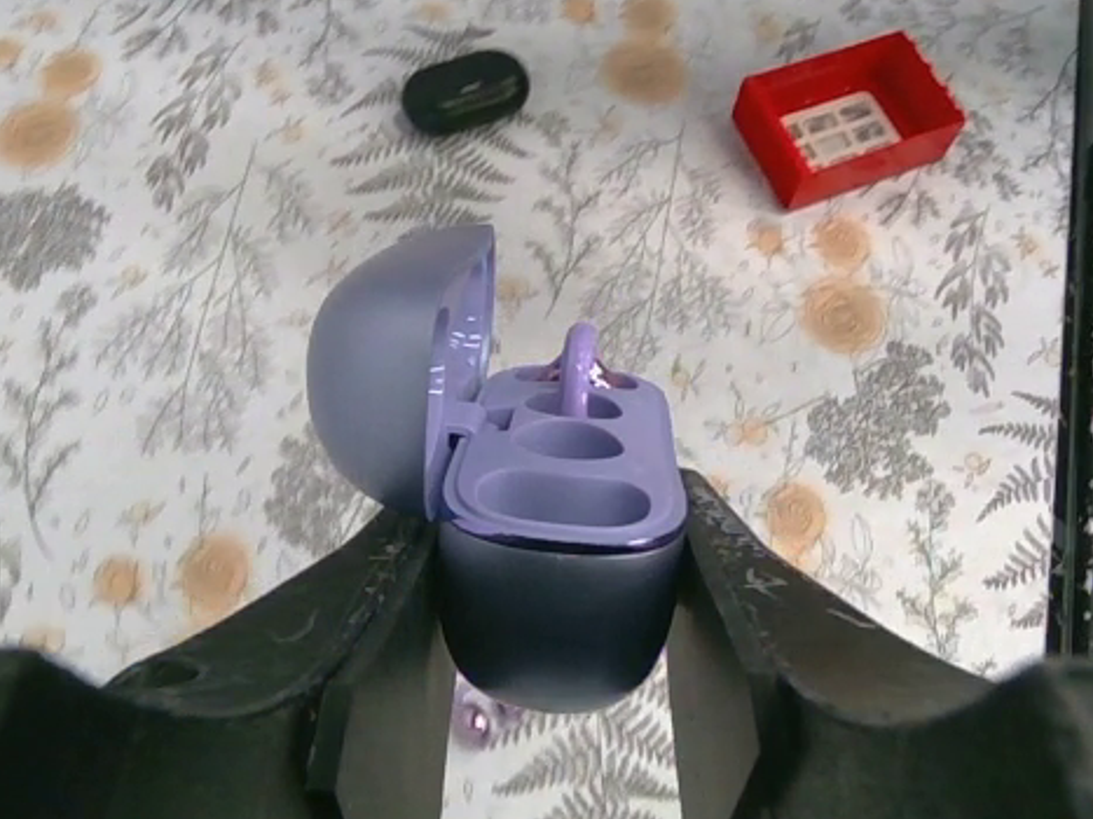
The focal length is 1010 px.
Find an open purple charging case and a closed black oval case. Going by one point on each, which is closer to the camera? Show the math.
Open purple charging case: at (560, 574), depth: about 10.2 cm
Closed black oval case: at (462, 87), depth: about 50.5 cm
Depths: 10.2 < 50.5
Closer: open purple charging case
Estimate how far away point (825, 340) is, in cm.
48.3
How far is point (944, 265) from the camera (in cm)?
50.6
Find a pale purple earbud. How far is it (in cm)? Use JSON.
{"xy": [581, 363], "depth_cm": 13.5}
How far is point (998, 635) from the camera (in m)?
0.429
